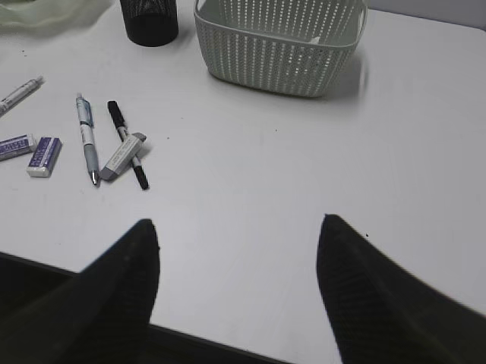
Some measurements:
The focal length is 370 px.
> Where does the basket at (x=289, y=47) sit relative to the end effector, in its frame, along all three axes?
2in right / 1in up / 13in forward
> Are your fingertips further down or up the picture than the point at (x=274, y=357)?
up
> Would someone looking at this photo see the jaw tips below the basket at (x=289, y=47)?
yes
